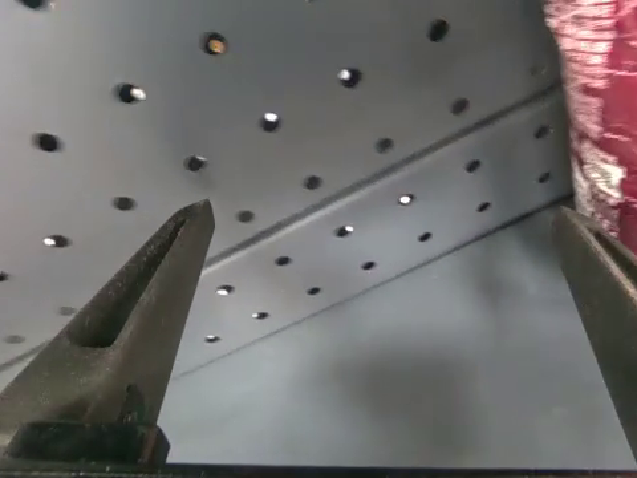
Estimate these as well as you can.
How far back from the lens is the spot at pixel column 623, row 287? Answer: Around 8.9 centimeters.
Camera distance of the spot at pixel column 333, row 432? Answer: 17.3 centimeters.
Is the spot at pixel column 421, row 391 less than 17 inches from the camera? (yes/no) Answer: Yes.
